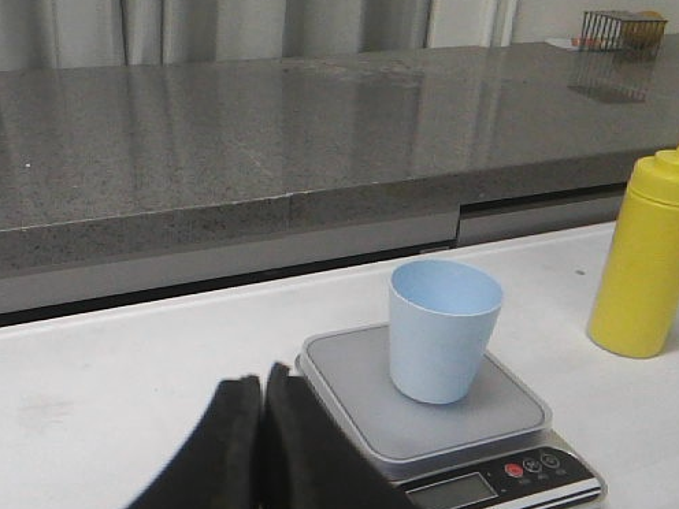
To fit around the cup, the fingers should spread 6.5 cm.
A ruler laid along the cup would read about 10.1 cm.
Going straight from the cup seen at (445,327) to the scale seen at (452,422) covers 7.6 cm.
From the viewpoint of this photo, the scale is 46.1 cm away.
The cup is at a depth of 42.9 cm.
